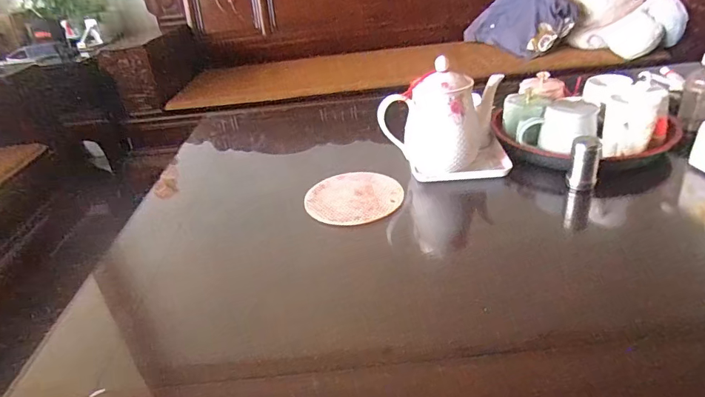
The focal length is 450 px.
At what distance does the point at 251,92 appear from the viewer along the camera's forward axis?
1.76 metres

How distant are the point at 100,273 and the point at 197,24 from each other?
1.66 meters

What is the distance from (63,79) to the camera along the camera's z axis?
154.7 centimetres

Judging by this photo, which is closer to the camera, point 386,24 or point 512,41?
point 512,41

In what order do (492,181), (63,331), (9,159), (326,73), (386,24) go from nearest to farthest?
1. (63,331)
2. (492,181)
3. (9,159)
4. (326,73)
5. (386,24)

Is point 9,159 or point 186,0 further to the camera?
point 186,0

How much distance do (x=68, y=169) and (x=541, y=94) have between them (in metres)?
1.58

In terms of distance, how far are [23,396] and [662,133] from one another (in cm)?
99.9

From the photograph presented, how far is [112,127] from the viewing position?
165.4 centimetres

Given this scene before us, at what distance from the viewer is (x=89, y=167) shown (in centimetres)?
167.0

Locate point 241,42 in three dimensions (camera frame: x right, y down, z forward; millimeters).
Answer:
(-521, -729, 2105)

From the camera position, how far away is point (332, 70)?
6.128 ft

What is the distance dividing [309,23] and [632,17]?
1319 mm

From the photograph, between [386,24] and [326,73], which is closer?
[326,73]

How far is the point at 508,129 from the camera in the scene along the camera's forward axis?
2.789 ft

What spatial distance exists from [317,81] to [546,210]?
117.9cm

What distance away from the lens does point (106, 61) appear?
1573 mm

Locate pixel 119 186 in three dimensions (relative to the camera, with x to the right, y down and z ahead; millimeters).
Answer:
(-897, -47, 1734)

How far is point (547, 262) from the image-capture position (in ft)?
2.89

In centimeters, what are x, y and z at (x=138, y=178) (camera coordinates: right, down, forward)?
(-82.1, -7.5, 173.0)

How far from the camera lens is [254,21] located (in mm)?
2009

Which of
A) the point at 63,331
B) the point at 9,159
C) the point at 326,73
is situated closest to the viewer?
the point at 63,331

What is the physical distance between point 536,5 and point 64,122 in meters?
1.83
